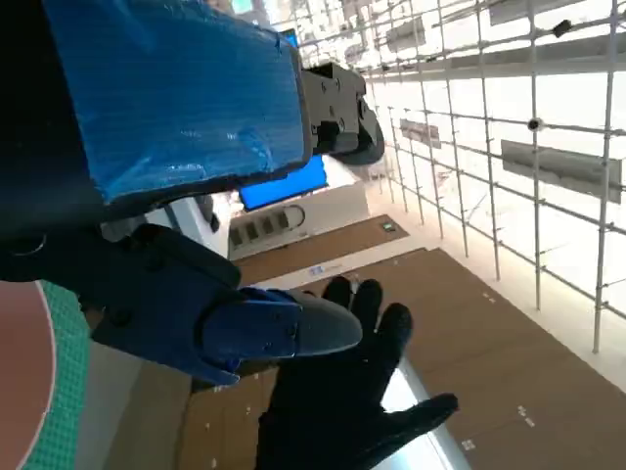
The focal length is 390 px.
point (576, 396) or point (562, 65) nearer to camera -> Point (576, 396), I think.
Estimate the true distance between point (576, 396) and point (455, 375). Use feet. -> 2.0 ft
Does point (455, 375) or point (42, 322) sit farther from the camera? -> Point (455, 375), I'd say.
Point (577, 17) is how far from the camera in feet? -> 7.6 ft or so.
